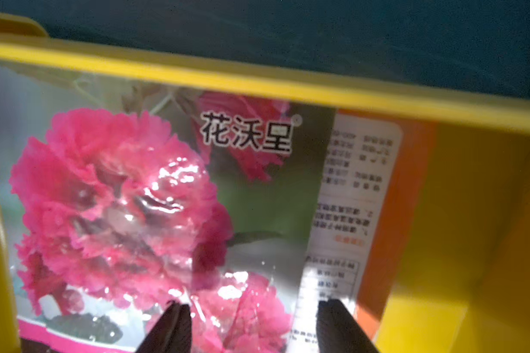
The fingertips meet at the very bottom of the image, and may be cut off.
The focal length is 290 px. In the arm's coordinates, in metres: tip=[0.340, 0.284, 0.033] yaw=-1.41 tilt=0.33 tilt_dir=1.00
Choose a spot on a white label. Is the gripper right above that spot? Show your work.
White label: pixel (350, 239)
Going straight down, the gripper lands at: (266, 314)
Offset right in the image ~ 0.026 m
Offset up in the image ~ 0.026 m
Image right, in the arm's axes = (cos(yaw), sin(yaw)) = (cos(-1.41), sin(-1.41)) = (0.160, -0.987)
Image up, in the arm's axes = (-sin(yaw), cos(yaw)) = (0.987, 0.160)
Move = offset right * image right + offset up * image up = 0.026 * (0.160, -0.987) + 0.026 * (0.987, 0.160) = (0.030, -0.022) m
New position = tip + move = (0.340, 0.284) + (0.030, -0.022) = (0.370, 0.262) m
Distance to move = sqrt(0.030**2 + (-0.022)**2) = 0.037 m
Lined up (within 0.02 m)? 0.037 >= 0.02, so no
